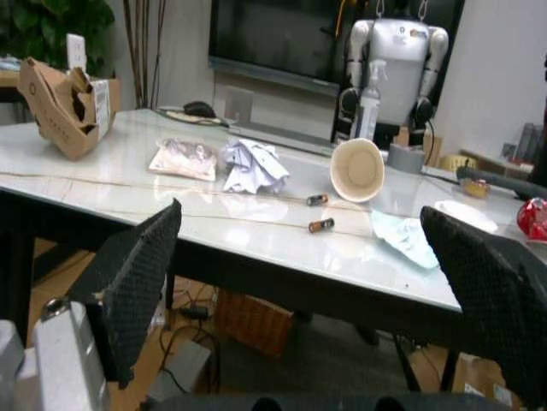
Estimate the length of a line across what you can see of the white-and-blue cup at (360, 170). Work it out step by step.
Physical span: about 9.0 cm
Edges: (330, 170), (384, 170)
Apparent span = 384 - 330 = 54 px
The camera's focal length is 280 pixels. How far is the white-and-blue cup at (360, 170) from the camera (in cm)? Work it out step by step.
Depth = focal length * physical span / apparent span = 280 * 9.0 / 54 = 46.7 cm
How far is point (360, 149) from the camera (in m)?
0.474
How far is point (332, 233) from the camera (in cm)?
36.4
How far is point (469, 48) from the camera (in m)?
2.244
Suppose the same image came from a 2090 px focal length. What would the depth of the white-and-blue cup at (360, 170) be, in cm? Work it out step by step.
Depth = focal length * physical span / apparent span = 2090 * 9.0 / 54 = 348.3 cm
